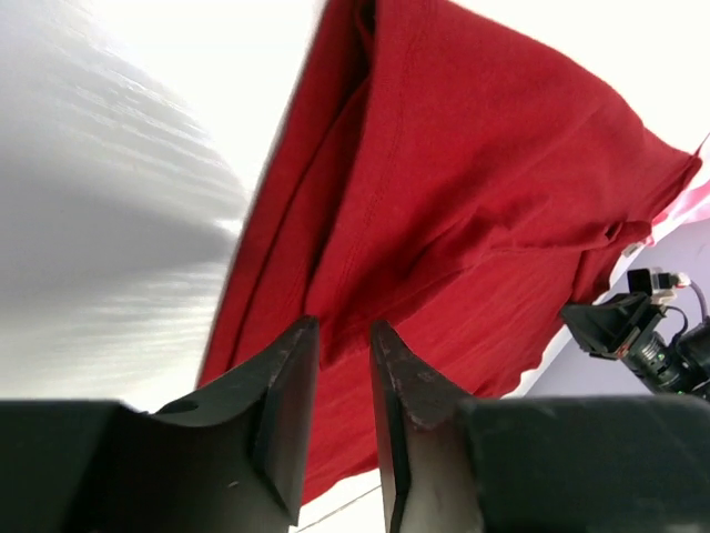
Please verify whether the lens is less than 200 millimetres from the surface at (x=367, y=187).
Yes
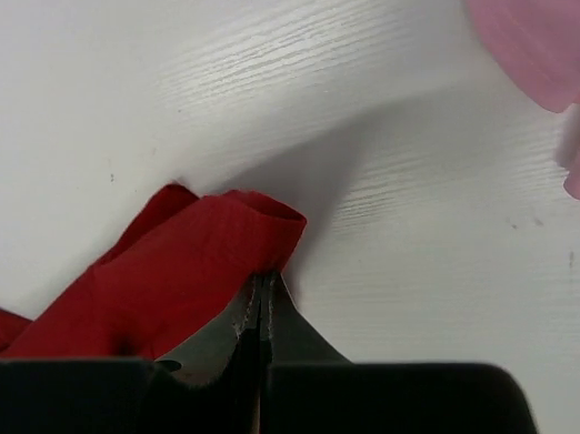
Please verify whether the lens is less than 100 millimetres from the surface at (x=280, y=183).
No
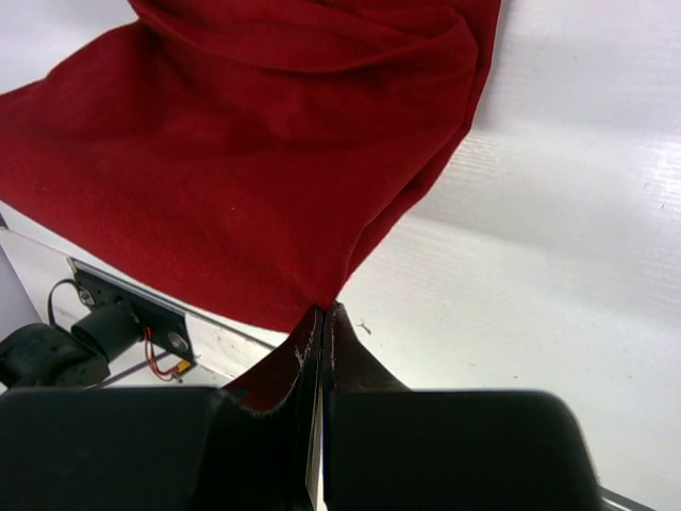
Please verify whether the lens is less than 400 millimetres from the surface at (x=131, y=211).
Yes
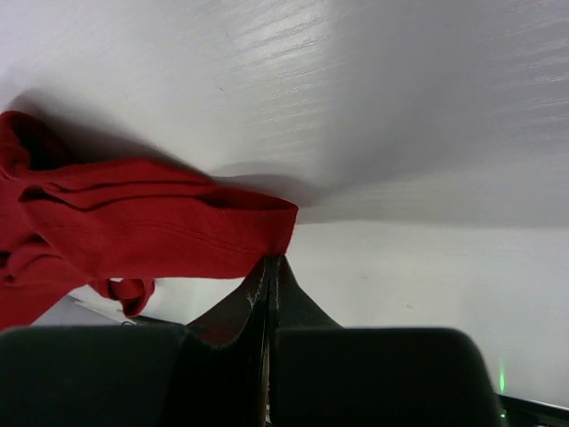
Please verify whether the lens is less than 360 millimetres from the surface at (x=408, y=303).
Yes
